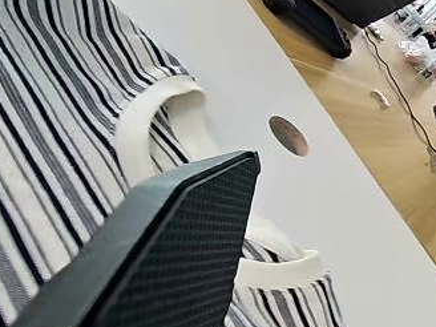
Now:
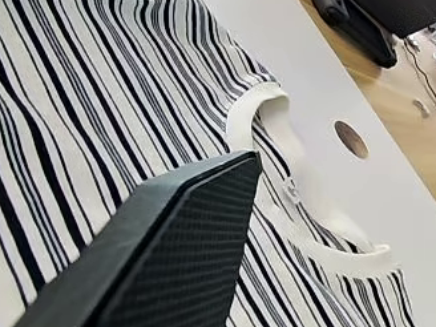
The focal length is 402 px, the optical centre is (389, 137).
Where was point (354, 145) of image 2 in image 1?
[293, 141]
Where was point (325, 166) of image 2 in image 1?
hidden
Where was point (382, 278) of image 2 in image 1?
[305, 287]
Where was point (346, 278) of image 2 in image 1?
[262, 291]
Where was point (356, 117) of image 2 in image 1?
[298, 111]
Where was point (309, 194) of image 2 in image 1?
hidden
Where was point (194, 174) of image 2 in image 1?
on the gripper
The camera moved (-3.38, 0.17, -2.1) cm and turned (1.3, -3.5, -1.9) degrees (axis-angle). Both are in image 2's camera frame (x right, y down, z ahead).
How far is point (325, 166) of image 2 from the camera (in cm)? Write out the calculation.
Match in image 1: hidden, so can't triangulate
Depth ≈ 33.6 cm
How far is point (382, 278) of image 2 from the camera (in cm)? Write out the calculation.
Match in image 1: (305, 287)
Lens distortion: small
Without the rotation = (305, 287) rotated by (-1.3, 3.5, 1.9) degrees = (325, 293)
Shift in x = 325 - 382 = -57 px
Pixels from centre = 325 - 389 = -64 px
Depth = (focal length × move right - pixels from centre × move ahead) / shift = (402 × (-3.38) - (-64) × (-2.1)) / (-57) = (-1358.76 - 134.4) / (-57) = -1493.16 / (-57) = 26.2 cm
